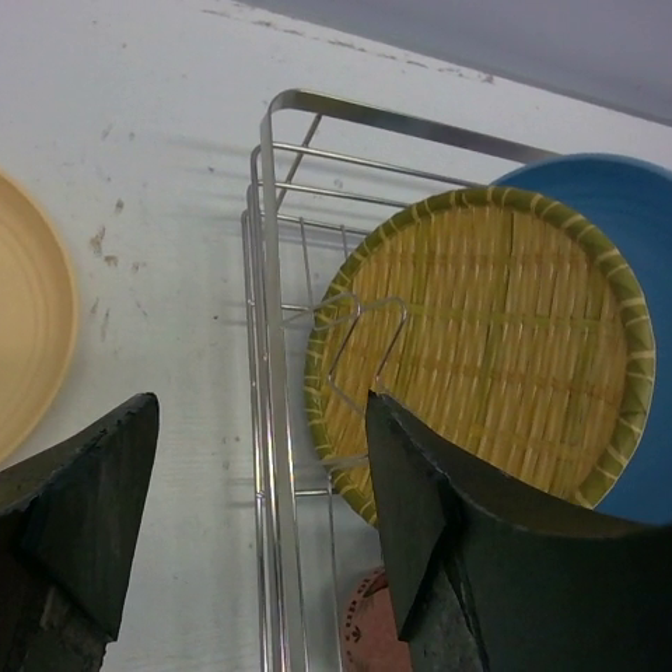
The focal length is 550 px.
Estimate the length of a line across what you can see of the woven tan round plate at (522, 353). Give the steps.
True span ≈ 17.1 cm
Edges: (322, 307), (654, 365)
Span in the image = √((654 − 322)² + (365 − 307)²) = 337 px
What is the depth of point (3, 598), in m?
0.066
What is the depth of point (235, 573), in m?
0.290
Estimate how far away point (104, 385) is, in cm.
29.7
